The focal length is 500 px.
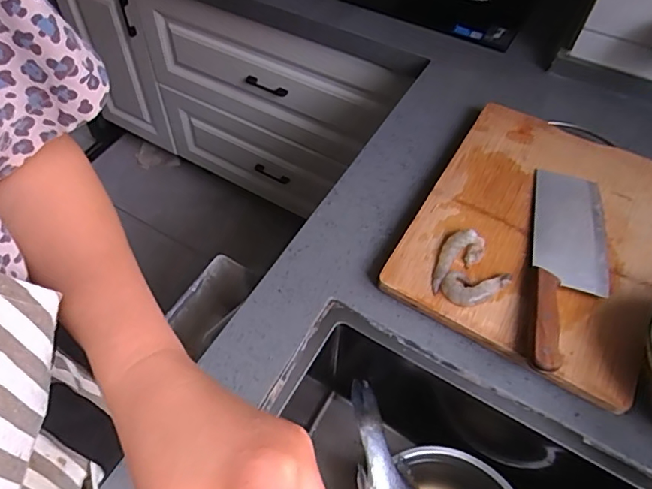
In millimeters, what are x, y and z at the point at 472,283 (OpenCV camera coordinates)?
(164, 43, 571)

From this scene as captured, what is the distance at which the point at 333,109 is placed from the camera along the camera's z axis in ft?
3.506

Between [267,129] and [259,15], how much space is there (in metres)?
0.315

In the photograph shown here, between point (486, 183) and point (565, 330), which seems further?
point (486, 183)

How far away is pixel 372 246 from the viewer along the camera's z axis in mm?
628

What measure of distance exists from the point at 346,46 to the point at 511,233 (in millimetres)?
491

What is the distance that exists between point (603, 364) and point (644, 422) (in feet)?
0.201

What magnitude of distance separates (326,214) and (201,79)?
0.721 metres

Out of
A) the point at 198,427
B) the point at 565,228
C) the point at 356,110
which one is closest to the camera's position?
the point at 198,427

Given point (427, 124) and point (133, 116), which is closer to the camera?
point (427, 124)

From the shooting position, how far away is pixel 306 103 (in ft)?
3.570

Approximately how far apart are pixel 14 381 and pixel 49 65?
14.6 centimetres

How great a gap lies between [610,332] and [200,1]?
92.3 centimetres

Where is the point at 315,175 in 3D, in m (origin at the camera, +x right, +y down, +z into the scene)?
(-0.029, -0.179, 1.274)

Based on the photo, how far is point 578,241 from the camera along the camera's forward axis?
60.6 centimetres

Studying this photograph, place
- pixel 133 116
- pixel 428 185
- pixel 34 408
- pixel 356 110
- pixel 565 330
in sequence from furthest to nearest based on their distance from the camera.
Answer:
pixel 133 116 > pixel 356 110 > pixel 428 185 > pixel 565 330 > pixel 34 408

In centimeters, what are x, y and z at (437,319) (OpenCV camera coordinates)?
(12.3, 8.3, 56.6)

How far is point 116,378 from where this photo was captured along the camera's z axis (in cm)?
21.7

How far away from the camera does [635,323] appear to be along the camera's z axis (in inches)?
21.66

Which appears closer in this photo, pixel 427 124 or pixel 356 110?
pixel 427 124

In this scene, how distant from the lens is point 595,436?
0.517m

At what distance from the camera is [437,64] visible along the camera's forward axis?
2.744 ft

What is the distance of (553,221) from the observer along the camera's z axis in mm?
620
